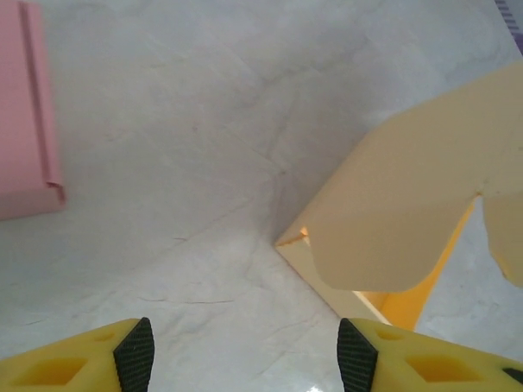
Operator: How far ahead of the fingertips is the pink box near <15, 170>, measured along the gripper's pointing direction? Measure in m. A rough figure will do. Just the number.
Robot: 0.08
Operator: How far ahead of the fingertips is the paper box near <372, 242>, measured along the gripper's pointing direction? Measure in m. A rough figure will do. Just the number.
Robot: 0.07
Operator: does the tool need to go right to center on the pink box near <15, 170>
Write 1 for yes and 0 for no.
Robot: 0
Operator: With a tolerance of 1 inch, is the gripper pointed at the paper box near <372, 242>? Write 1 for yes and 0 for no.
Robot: 0
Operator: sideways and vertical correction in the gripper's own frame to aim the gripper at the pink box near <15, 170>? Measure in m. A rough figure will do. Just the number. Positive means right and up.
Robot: (-0.10, 0.02)
